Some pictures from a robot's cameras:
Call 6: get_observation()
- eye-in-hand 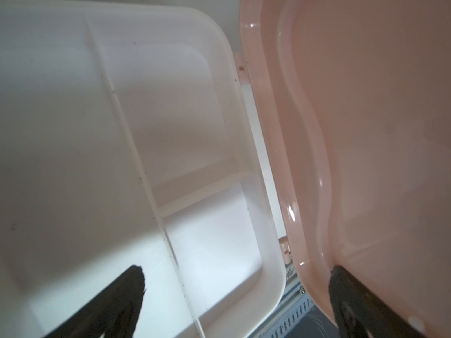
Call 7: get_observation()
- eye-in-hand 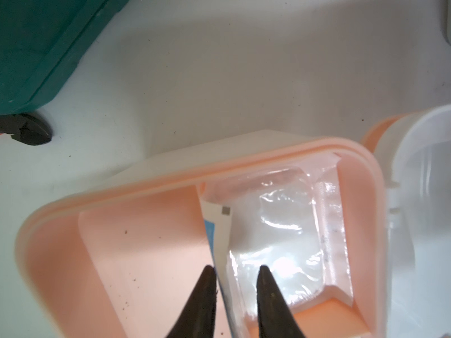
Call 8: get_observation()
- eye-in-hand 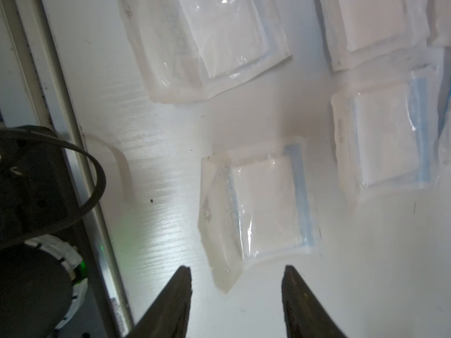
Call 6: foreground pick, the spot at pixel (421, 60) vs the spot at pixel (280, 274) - the spot at pixel (421, 60)
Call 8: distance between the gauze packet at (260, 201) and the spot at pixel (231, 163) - 0.041 metres
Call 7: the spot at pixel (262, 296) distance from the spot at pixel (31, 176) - 0.250 metres
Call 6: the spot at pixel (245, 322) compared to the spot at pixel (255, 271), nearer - the spot at pixel (245, 322)
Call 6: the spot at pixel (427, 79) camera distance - 0.072 metres
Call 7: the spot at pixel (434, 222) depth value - 0.225 metres
